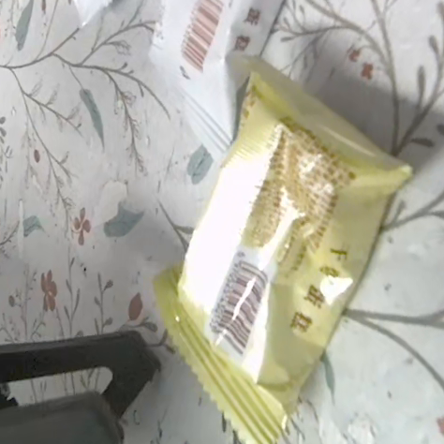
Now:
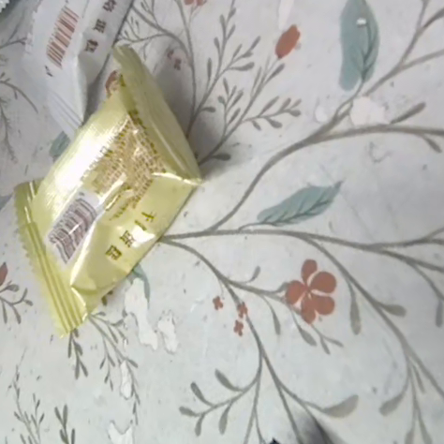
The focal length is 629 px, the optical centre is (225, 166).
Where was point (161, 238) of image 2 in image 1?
[349, 308]
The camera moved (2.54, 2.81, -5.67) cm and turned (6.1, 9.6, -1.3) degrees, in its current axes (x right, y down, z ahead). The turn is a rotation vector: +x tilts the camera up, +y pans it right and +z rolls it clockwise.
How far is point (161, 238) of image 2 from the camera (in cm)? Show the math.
In image 1: (349, 308)
Lens distortion: small, but non-square pixels can throw off triangulation
Estimated depth ≈ 21.0 cm
